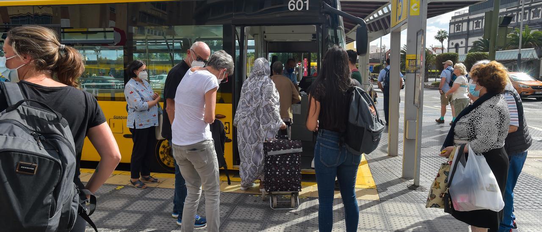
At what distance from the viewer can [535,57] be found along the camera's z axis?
4597 cm

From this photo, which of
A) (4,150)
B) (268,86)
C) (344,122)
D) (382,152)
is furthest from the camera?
(382,152)

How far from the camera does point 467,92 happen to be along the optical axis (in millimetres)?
9367

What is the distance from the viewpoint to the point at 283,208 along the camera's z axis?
4566 millimetres

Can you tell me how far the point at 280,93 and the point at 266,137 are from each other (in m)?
0.96

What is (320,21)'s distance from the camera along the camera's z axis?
204 inches

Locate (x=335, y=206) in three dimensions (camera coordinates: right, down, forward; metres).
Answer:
(0.76, 1.08, 4.66)

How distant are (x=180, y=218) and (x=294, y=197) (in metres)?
1.34

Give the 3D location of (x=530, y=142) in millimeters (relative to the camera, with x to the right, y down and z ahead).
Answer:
(2424, 251, 3672)

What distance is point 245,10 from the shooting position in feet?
17.5

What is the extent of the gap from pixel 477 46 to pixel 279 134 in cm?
6413

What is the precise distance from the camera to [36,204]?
1.46 meters

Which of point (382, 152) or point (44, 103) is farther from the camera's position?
point (382, 152)

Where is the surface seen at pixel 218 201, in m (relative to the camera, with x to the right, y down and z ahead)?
(-0.46, 0.75, 3.44)

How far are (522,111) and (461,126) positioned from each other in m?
0.65

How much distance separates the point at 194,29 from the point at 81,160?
3.19 m

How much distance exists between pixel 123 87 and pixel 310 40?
3.72 meters

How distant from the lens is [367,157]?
7410mm

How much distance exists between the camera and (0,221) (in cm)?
141

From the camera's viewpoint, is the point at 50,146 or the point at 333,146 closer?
the point at 50,146

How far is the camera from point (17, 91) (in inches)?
64.4

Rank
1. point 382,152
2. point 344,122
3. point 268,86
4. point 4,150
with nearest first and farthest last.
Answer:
point 4,150, point 344,122, point 268,86, point 382,152

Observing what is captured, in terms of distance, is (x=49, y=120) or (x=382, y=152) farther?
(x=382, y=152)
